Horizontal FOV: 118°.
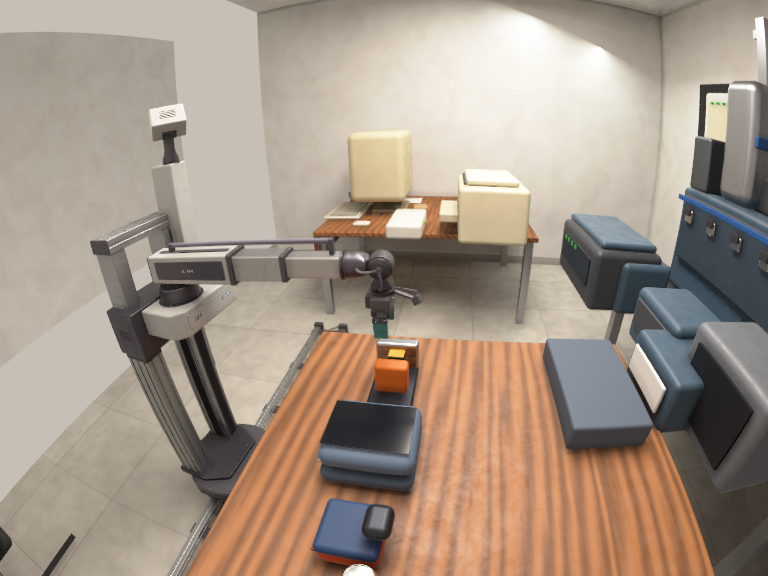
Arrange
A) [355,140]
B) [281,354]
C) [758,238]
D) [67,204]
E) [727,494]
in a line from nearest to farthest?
[758,238], [727,494], [281,354], [355,140], [67,204]

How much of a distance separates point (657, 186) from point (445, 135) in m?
2.465

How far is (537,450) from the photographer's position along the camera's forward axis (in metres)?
0.901

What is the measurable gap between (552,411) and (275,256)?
938 millimetres

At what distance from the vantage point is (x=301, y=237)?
4.373 meters

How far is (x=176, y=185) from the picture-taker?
1.113m

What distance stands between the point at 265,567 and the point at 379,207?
9.774 ft

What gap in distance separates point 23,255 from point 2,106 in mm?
1591

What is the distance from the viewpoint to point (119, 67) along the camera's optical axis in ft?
11.293

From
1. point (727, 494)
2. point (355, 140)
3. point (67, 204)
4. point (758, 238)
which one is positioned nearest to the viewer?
point (758, 238)

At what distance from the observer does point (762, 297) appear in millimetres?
960

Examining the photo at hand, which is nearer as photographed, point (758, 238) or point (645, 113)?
point (758, 238)

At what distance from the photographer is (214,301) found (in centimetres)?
115.7

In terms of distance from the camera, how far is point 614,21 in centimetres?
264.1

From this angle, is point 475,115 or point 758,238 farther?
point 475,115

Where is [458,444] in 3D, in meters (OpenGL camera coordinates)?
(0.205, -0.431, -0.953)

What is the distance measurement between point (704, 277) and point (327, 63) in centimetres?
380.0

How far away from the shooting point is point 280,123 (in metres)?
3.803

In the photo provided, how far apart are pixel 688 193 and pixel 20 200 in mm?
5552

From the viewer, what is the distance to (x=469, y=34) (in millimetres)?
3063

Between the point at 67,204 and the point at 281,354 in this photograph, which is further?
the point at 67,204

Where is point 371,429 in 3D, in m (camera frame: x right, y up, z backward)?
(-0.031, -0.348, -0.874)

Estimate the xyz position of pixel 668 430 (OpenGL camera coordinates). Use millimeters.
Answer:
(883, -442, -864)
